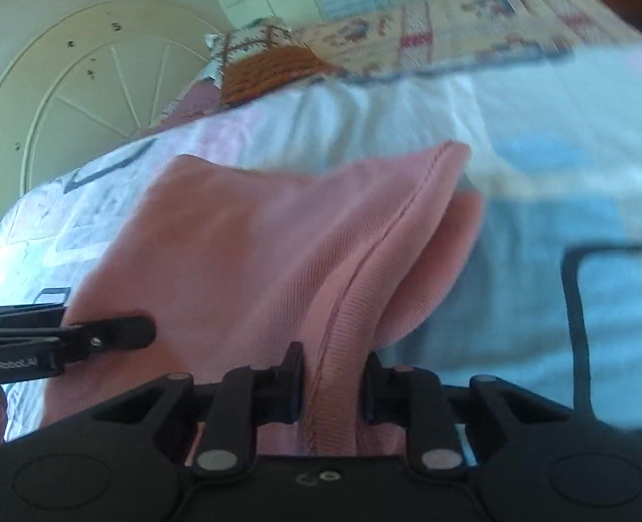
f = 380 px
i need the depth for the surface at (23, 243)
54.0 centimeters
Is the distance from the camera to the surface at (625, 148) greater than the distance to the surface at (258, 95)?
No
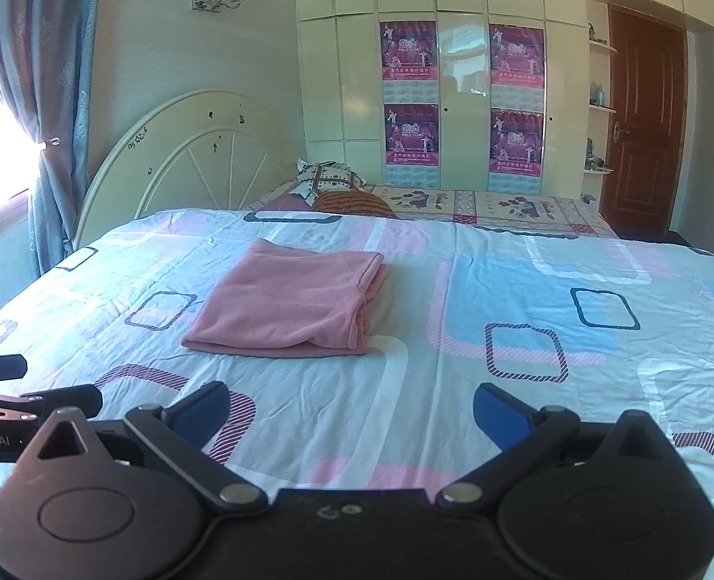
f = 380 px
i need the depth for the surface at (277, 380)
42.5 centimeters
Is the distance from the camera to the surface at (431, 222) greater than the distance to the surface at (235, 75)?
No
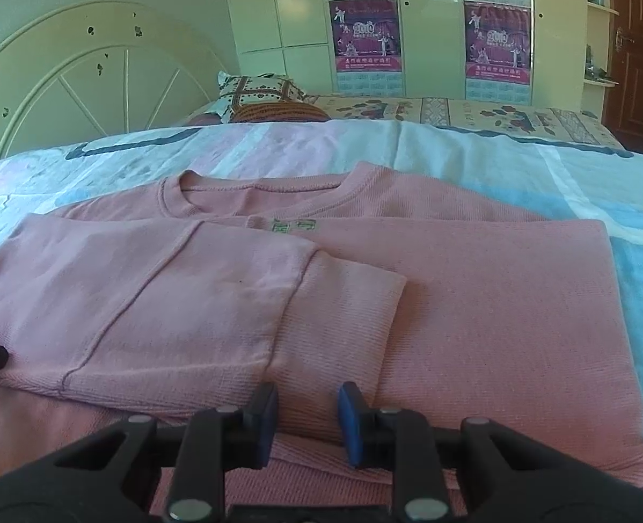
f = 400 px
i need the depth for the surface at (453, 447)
8.2 centimeters
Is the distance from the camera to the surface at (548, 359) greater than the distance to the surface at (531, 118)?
No
